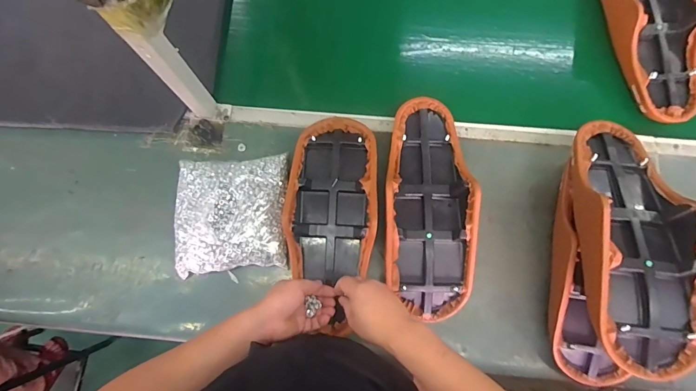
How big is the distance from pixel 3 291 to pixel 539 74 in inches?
52.60

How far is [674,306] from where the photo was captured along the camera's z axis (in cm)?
61.1

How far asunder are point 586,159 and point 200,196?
792mm

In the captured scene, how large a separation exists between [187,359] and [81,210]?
2.046 ft

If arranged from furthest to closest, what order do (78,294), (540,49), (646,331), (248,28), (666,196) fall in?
(248,28)
(540,49)
(78,294)
(666,196)
(646,331)

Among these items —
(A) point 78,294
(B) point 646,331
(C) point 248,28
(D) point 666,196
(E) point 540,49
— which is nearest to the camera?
(B) point 646,331

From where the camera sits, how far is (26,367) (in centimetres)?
114.4

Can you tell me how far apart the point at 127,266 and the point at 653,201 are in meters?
1.079

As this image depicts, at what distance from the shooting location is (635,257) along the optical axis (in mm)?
630

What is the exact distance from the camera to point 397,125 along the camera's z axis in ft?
2.725

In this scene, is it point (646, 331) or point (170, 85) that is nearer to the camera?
point (646, 331)

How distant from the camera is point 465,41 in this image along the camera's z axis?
0.950 metres

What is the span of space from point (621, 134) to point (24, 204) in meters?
1.354

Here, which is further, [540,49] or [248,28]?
[248,28]

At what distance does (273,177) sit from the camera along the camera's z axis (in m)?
0.823

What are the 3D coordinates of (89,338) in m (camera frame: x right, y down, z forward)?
(-0.982, 0.544, 1.407)

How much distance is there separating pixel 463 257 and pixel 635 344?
11.86 inches

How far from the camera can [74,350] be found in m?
1.374

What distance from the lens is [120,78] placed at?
100.8cm

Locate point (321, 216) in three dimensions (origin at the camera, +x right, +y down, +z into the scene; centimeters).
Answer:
(-5.6, 4.5, 78.9)

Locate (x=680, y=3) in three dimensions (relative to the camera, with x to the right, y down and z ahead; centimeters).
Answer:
(78.7, -45.5, 87.7)

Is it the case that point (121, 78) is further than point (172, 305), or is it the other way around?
point (121, 78)

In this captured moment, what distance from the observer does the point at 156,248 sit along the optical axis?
0.837 metres
